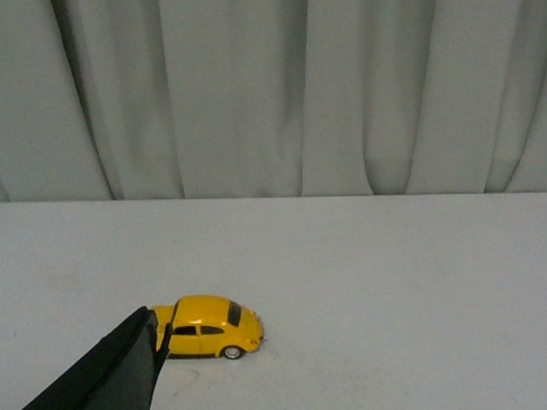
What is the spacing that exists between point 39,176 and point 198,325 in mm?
345

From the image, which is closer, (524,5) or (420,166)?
(524,5)

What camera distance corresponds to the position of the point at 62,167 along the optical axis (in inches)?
24.89

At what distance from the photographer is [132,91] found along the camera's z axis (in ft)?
1.868

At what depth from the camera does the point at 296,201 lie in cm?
63.7

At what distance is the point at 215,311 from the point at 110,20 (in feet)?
1.012

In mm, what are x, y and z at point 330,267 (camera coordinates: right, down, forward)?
(58, 63, 525)

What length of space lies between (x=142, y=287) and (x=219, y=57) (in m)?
0.242

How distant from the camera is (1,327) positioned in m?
0.477

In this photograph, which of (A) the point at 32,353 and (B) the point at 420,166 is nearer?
(A) the point at 32,353

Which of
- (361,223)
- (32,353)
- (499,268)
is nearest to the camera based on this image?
(32,353)

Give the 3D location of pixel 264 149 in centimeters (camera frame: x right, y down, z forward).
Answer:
(-1.0, -6.4, 59.7)

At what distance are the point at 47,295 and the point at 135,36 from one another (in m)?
0.273

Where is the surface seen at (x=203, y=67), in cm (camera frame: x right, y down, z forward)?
(-7.1, -14.1, 53.1)

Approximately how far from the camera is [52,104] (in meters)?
0.576

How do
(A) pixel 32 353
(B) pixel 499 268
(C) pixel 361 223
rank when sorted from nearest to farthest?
(A) pixel 32 353
(B) pixel 499 268
(C) pixel 361 223

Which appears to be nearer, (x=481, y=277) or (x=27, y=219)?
(x=481, y=277)

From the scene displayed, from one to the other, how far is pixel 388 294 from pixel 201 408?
0.659 ft

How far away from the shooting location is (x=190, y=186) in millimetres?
639

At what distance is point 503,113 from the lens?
1.835 feet

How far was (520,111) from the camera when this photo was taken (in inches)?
22.11

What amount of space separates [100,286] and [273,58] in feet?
0.940

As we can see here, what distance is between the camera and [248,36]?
0.513 meters
